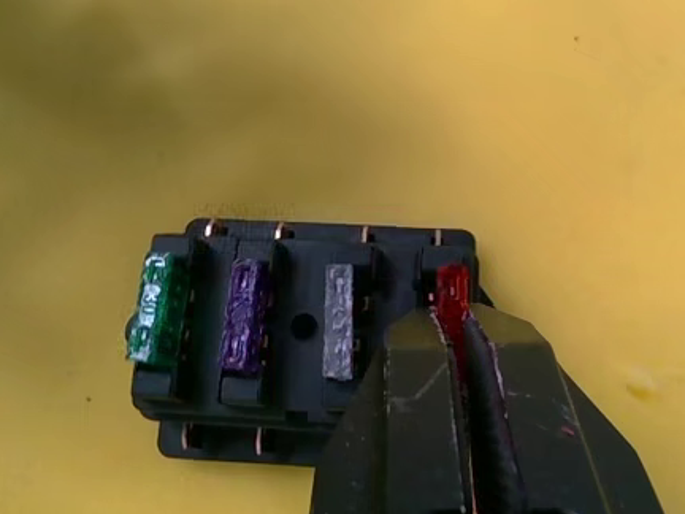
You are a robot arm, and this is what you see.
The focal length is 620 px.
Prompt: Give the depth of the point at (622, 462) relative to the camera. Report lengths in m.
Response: I'd estimate 0.062 metres.

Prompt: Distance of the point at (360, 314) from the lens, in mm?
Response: The camera is 125 millimetres from the point at (360, 314).

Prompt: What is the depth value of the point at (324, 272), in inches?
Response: I'd estimate 5.0 inches.

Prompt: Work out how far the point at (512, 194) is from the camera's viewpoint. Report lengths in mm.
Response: The point at (512, 194) sits about 144 millimetres away.

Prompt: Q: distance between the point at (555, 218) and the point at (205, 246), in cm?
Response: Just about 7.8 centimetres.

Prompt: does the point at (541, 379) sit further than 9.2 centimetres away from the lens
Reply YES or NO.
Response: NO

